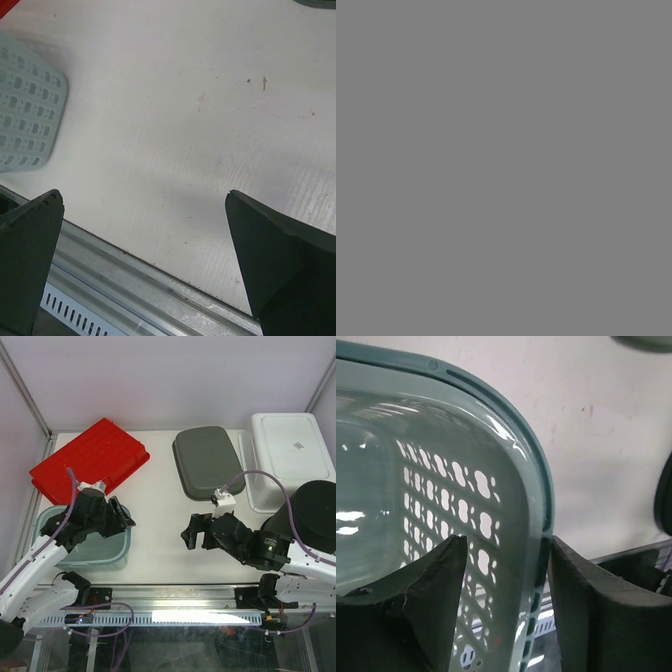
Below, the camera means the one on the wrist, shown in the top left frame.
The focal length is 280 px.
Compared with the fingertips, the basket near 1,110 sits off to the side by 155 millimeters to the left.
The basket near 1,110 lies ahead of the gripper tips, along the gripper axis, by 152 millimeters.
